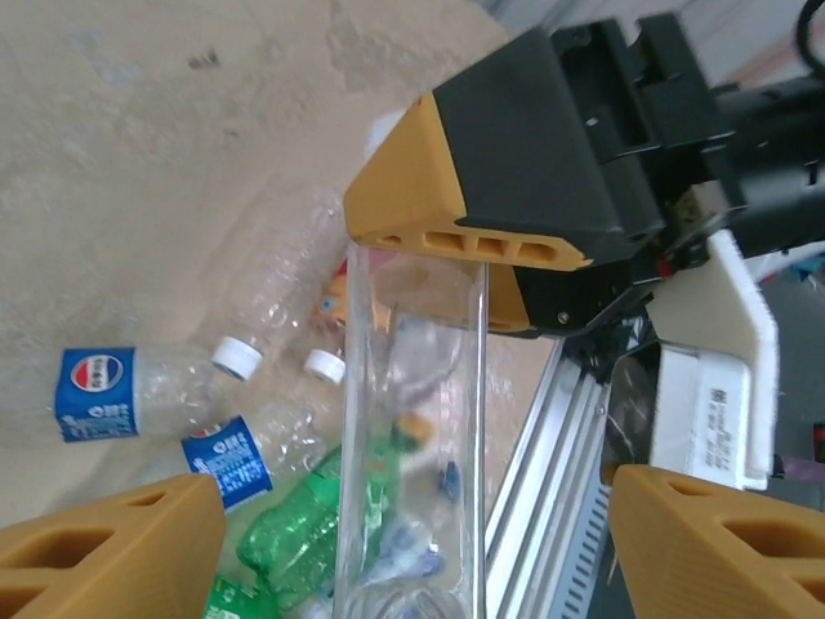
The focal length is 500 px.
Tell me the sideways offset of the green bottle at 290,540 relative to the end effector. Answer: 78 millimetres left
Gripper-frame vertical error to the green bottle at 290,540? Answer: 207 millimetres down
